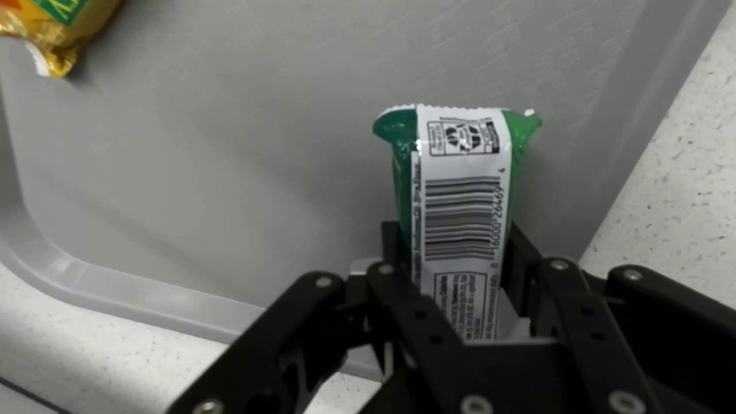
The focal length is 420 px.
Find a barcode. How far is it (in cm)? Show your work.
Position in the image: (463, 200)
Endpoints: (425, 218), (502, 218)
Apparent span = 502 - 425 = 77 px
Physical span ≈ 2.6 cm
Depth = focal length · physical span / apparent span = 420 · 2.6 / 77 = 14.2 cm
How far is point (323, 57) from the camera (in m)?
0.180
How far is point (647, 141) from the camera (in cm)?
16.6
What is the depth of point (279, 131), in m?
0.197
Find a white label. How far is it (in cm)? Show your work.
Position in the image: (461, 158)
Endpoints: (412, 221), (505, 225)
Apparent span = √((505 - 412)² + (225 - 221)²) = 93 px
Physical span ≈ 3.1 cm
Depth = focal length · physical span / apparent span = 420 · 3.1 / 93 = 14.0 cm
